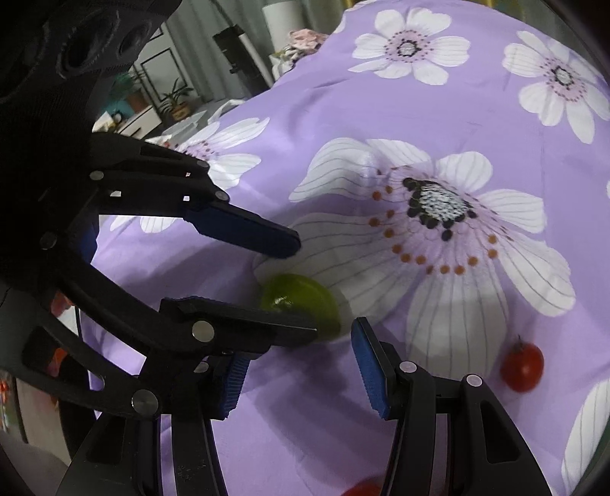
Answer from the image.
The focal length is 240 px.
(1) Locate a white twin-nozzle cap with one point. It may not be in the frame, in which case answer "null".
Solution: null
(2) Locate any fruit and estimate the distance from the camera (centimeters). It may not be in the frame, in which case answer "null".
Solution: <301, 302>, 11.8 centimetres
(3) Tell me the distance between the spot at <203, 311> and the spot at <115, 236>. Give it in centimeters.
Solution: Approx. 26.6 centimetres
